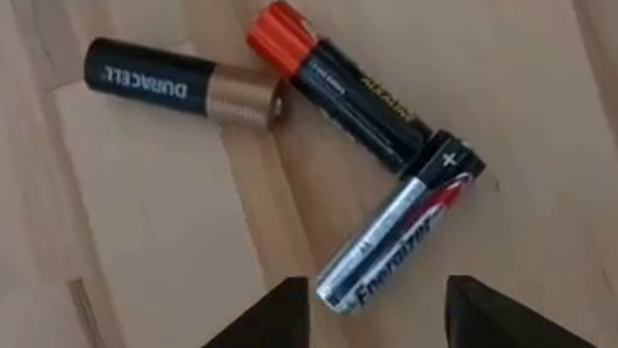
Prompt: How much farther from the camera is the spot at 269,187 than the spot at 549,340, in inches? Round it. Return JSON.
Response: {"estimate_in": 3}

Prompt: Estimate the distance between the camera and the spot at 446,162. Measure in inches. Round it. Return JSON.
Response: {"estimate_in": 5}

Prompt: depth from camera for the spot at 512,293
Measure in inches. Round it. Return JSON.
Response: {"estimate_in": 5}

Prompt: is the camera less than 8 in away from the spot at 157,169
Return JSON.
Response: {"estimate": true}

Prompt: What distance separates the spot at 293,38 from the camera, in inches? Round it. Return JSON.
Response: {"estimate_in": 5}

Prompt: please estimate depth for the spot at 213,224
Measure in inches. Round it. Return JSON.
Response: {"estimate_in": 6}

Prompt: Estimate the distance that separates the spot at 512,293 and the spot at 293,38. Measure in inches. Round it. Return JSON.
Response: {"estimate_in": 3}

